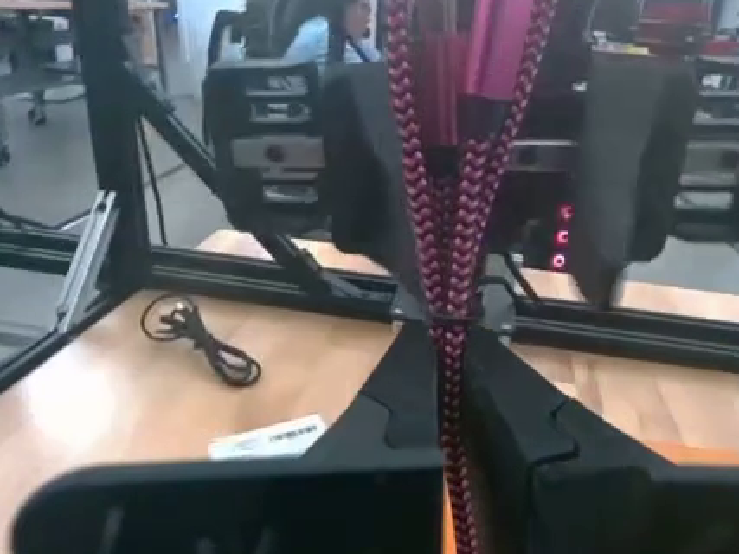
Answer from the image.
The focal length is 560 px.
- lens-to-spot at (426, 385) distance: 80 millimeters
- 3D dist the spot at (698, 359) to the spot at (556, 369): 146 millimeters
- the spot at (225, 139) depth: 186 millimeters
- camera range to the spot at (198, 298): 624 millimeters
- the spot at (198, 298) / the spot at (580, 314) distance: 415 millimeters
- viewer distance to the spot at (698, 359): 531 millimeters
